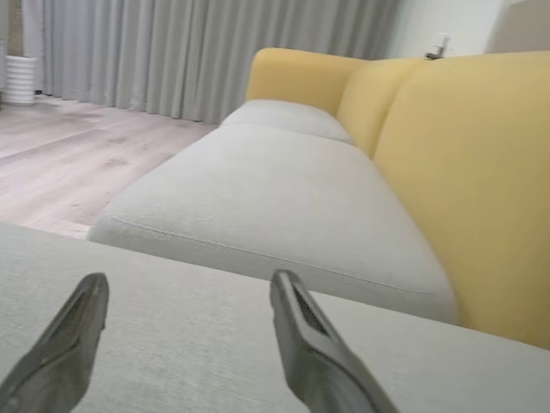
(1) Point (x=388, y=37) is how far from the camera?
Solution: 3.50m.
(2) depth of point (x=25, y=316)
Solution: 0.25m.
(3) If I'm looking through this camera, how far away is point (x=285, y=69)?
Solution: 2.77m.
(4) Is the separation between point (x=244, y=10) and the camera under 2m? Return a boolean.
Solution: False
